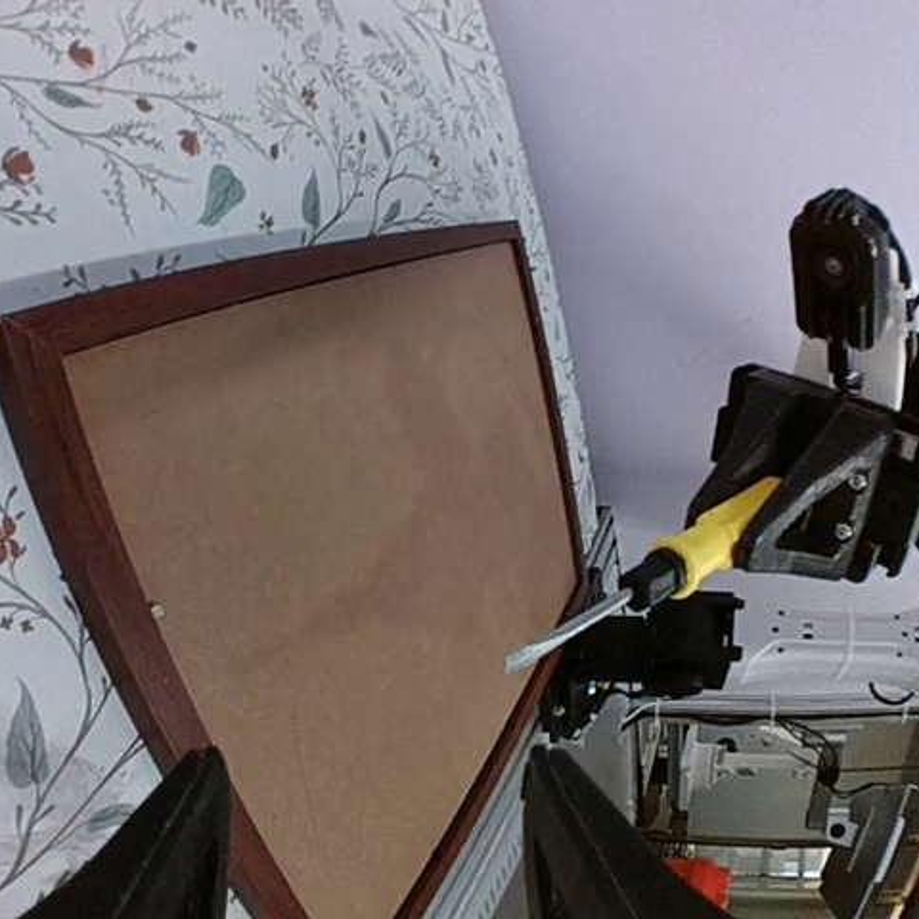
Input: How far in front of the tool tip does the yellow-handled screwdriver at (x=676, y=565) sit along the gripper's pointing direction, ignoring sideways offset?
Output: Still 77 millimetres.
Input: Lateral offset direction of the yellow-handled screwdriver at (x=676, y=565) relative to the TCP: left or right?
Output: Hmm, right.
